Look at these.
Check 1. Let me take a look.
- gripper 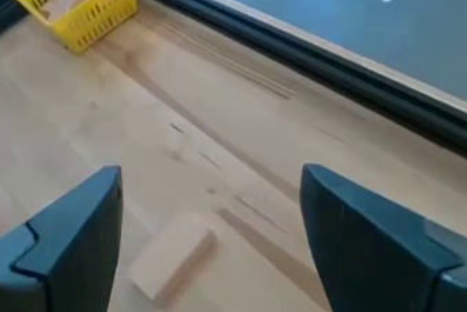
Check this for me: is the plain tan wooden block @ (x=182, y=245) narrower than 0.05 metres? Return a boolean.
True
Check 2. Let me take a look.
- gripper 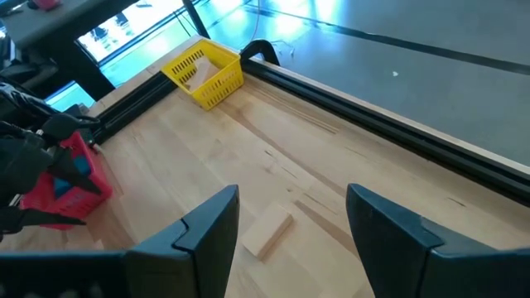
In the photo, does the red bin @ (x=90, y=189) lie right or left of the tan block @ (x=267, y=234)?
Left.
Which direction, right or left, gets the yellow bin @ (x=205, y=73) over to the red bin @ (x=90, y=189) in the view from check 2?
Left.
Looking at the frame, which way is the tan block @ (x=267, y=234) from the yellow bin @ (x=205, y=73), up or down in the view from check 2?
Down.
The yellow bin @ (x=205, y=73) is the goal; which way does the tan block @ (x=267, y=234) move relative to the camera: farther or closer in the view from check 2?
Farther.
